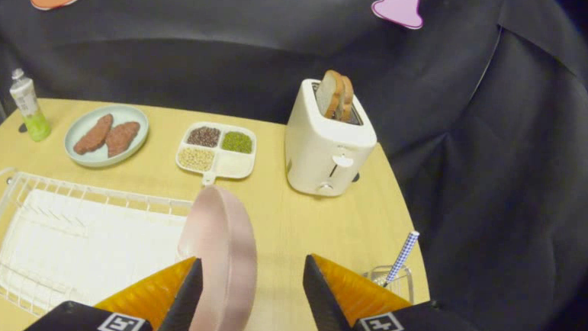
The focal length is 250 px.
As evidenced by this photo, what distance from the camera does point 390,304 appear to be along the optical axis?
0.282 ft

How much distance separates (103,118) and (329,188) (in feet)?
1.794

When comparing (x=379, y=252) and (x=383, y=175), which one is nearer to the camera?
(x=379, y=252)

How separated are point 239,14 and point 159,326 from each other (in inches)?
25.36

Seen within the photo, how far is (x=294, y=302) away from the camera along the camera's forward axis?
0.320m

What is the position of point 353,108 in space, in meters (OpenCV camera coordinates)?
(0.121, -0.128, 0.470)

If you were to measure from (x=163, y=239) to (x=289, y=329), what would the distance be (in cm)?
24.7

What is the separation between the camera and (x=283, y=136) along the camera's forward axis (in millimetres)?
625

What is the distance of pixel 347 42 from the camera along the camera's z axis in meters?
0.567

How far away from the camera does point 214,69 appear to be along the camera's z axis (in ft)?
1.903

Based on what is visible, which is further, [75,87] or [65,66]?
[75,87]

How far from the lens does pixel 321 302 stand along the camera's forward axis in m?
0.103

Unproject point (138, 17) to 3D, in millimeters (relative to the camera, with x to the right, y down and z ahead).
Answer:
(-367, -433, 409)

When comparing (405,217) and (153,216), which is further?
(405,217)

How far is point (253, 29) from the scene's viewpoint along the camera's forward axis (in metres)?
0.512

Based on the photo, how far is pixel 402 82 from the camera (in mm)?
676

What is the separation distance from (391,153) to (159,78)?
84.9 centimetres
